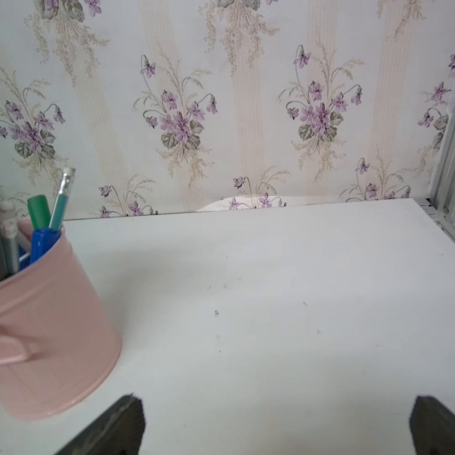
Forward distance along the approach axis, fingertips to the pink pen cup near (18, 332)?
1: 4.3 cm
2: 12.1 cm
3: 7.2 cm
Answer: 3
The pink pen cup near (18, 332) is on the left or the right of the end effector?
1: right
2: left
Answer: 2
